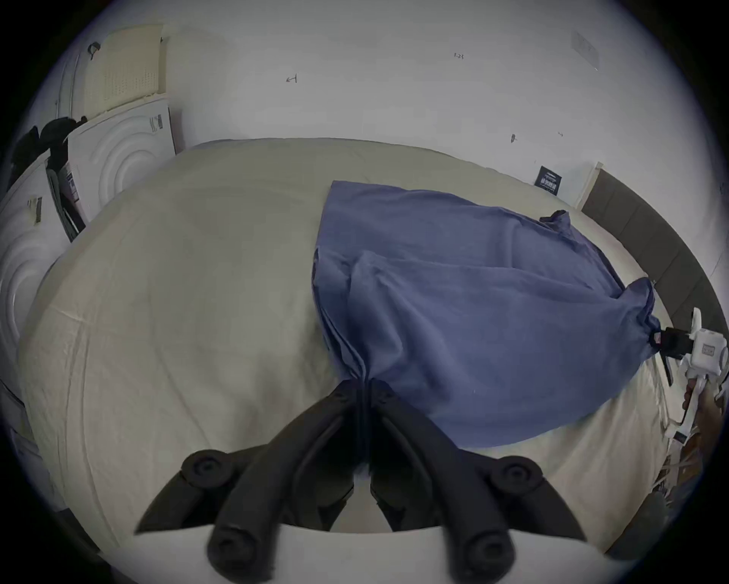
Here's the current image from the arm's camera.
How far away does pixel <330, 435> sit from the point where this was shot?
2.7in

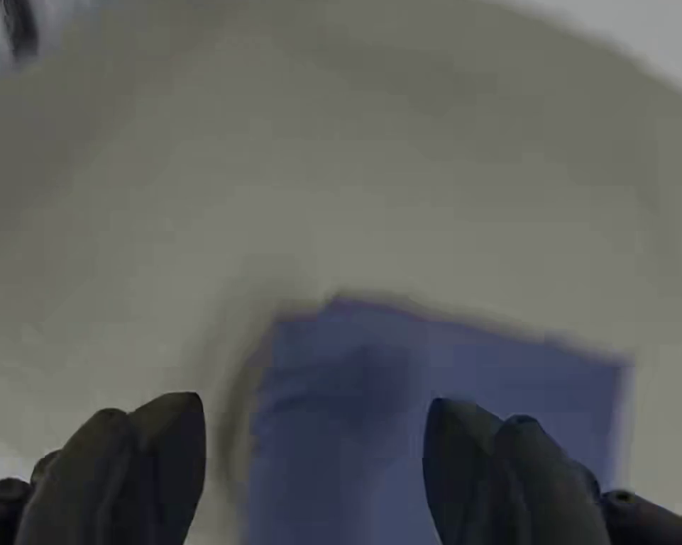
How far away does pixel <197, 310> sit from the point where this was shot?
10.5in

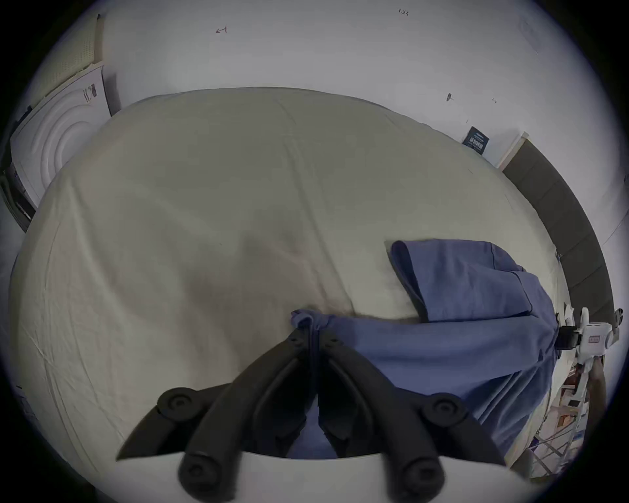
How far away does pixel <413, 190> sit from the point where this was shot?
9.5in

